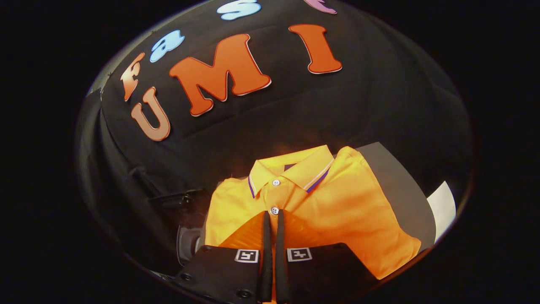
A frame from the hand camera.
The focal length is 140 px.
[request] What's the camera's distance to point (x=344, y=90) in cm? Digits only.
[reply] 47.8
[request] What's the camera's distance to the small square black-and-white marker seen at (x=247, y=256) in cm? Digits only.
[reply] 6.0
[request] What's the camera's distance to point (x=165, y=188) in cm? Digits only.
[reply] 77.2
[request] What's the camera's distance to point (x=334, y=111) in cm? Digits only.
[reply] 54.8
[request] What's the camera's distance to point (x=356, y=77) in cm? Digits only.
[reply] 43.1
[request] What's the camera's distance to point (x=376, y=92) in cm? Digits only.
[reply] 45.9
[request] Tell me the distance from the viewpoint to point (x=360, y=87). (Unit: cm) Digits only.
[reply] 45.9
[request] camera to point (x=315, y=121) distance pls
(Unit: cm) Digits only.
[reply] 58.2
